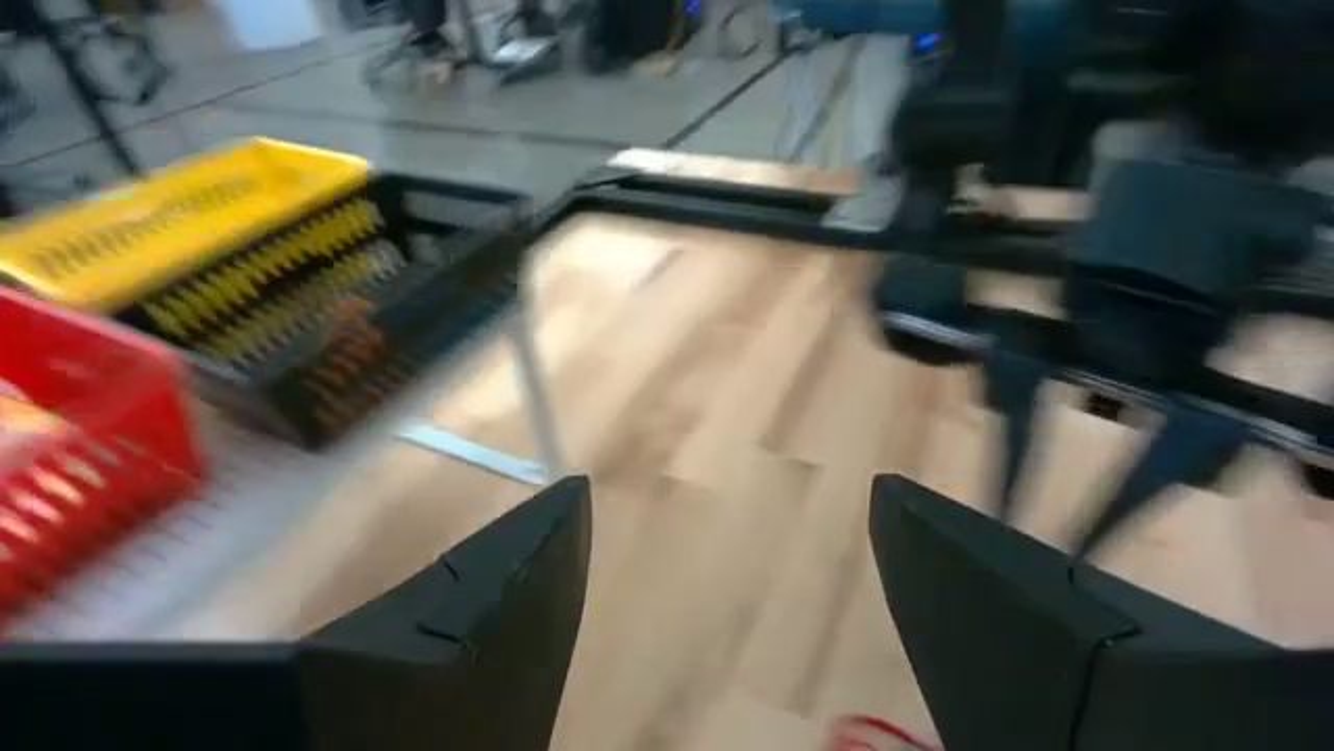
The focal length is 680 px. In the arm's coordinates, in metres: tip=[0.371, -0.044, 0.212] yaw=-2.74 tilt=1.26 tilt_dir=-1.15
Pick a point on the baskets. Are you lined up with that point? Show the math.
Baskets: at (76, 464)
Spot straight below the gripper: below the image
Gap right in the image ≈ -0.213 m
Gap up in the image ≈ 0.083 m
Image right, in the arm's axes = (cos(yaw), sin(yaw)) = (cos(-2.74), sin(-2.74)) = (-0.920, -0.391)
Image up, in the arm's axes = (-sin(yaw), cos(yaw)) = (0.391, -0.920)
Move = gap right * image right + gap up * image up = -0.213 * (-0.920, -0.391) + 0.083 * (0.391, -0.920) = (0.228, 0.007) m
New position = tip + move = (0.371, -0.044) + (0.228, 0.007) = (0.599, -0.037) m
Length of the move = sqrt(0.228^2 + 0.007^2) = 0.228 m
Lined up (within 0.02 m)? 0.228 >= 0.02, so no
